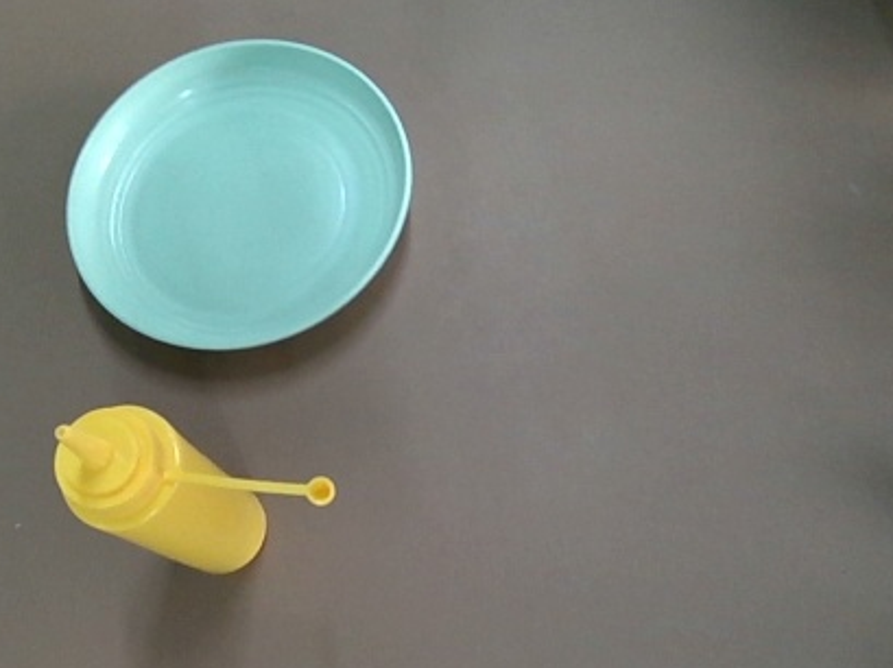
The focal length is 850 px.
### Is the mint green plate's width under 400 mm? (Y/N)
Y.

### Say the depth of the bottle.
About 299 mm.

